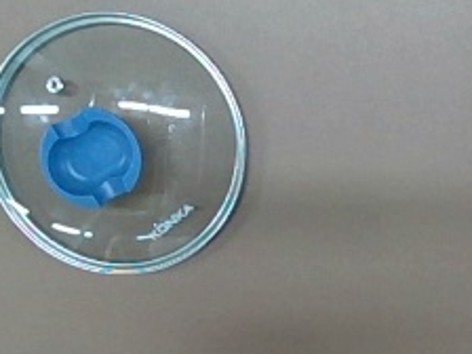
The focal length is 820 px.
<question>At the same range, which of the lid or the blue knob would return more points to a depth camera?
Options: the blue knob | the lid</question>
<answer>the lid</answer>
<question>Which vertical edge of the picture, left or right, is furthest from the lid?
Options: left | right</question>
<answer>right</answer>
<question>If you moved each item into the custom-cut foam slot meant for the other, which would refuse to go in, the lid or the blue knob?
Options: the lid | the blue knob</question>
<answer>the lid</answer>
